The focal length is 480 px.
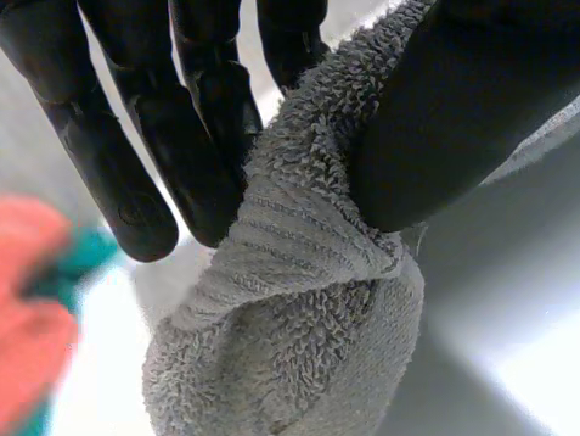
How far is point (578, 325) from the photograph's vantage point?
0.170 m

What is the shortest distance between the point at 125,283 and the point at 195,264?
0.093 metres

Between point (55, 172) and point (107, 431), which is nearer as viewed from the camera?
point (107, 431)

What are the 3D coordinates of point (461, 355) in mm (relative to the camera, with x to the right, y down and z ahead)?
(67, 54, 186)

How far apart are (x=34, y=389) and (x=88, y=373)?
0.037 metres

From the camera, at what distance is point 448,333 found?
19.7cm

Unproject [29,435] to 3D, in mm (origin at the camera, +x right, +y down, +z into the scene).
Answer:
(-170, 141, 294)

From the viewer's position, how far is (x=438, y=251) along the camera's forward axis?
236 mm

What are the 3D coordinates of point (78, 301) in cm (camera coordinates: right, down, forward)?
(-20.7, 8.1, 45.5)

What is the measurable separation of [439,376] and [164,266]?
0.934ft

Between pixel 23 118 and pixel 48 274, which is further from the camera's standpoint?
pixel 23 118

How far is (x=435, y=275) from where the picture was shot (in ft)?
0.737

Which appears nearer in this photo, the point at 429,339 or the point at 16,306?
the point at 429,339

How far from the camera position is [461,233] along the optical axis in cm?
23.7

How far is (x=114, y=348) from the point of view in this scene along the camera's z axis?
1.135 feet

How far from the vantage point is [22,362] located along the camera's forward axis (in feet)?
1.123

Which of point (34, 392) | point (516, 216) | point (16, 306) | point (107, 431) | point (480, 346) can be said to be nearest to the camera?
point (480, 346)

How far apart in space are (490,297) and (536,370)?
0.130 feet

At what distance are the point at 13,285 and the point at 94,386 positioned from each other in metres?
0.134

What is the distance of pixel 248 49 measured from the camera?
647 millimetres

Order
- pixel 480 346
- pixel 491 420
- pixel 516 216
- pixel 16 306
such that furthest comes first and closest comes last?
pixel 16 306 > pixel 516 216 > pixel 480 346 > pixel 491 420

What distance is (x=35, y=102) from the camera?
582 millimetres
